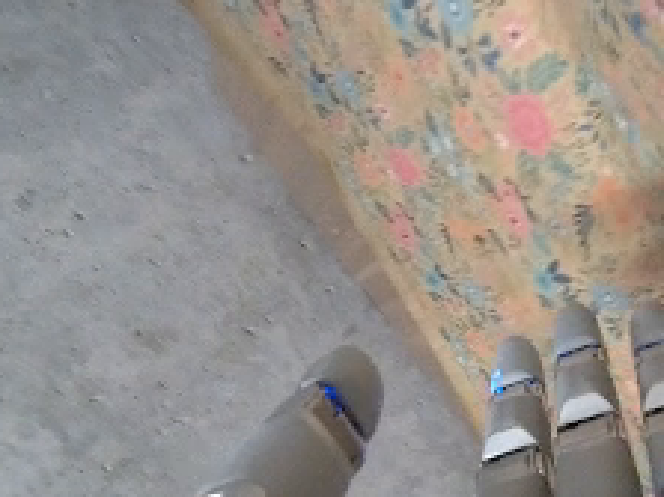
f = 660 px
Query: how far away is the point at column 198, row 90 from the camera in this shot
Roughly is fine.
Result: 70 cm
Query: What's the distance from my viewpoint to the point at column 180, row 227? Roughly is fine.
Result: 68 cm
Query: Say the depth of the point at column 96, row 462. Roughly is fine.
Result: 65 cm
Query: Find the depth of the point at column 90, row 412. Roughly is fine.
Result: 65 cm
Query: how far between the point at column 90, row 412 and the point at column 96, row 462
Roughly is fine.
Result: 4 cm
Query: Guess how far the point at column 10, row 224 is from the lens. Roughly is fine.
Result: 67 cm
